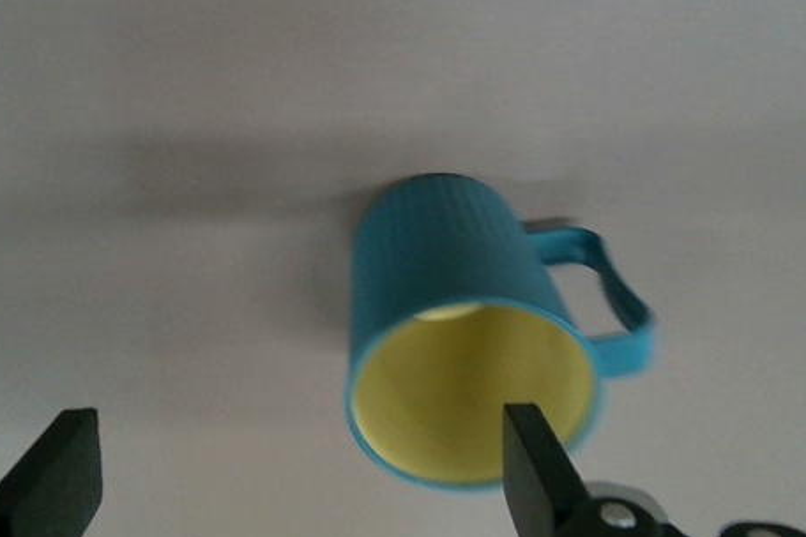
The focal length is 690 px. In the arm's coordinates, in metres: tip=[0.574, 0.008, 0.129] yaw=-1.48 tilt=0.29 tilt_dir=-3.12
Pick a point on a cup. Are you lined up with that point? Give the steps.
Cup: pixel (462, 325)
Going straight down, the gripper lands at: (324, 183)
Error right in the picture ≈ 0.060 m
Error up in the picture ≈ -0.064 m
Picture right, in the arm's axes = (cos(yaw), sin(yaw)) = (cos(-1.48), sin(-1.48)) = (0.091, -0.996)
Picture up, in the arm's axes = (-sin(yaw), cos(yaw)) = (0.996, 0.091)
Move = error right × picture right + error up × picture up = 0.060 × (0.091, -0.996) + (-0.064) × (0.996, 0.091) = (-0.058, -0.066) m
Goal = tip + move = (0.574, 0.008) + (-0.058, -0.066) = (0.516, -0.058) m
Length of the move = √((-0.058)² + (-0.066)²) = 0.088 m
Lined up (within 0.02 m)? 0.088 ≥ 0.02, so no
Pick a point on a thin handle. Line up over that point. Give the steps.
Thin handle: pixel (623, 352)
Going straight down, the gripper lands at: (324, 183)
Error right in the picture ≈ 0.104 m
Error up in the picture ≈ -0.030 m
Picture right, in the arm's axes = (cos(yaw), sin(yaw)) = (cos(-1.48), sin(-1.48)) = (0.091, -0.996)
Picture up, in the arm's axes = (-sin(yaw), cos(yaw)) = (0.996, 0.091)
Move = error right × picture right + error up × picture up = 0.104 × (0.091, -0.996) + (-0.030) × (0.996, 0.091) = (-0.020, -0.106) m
Goal = tip + move = (0.574, 0.008) + (-0.020, -0.106) = (0.554, -0.098) m
Length of the move = √((-0.020)² + (-0.106)²) = 0.108 m
Lined up to begin with (within 0.02 m)? 0.108 ≥ 0.02, so no
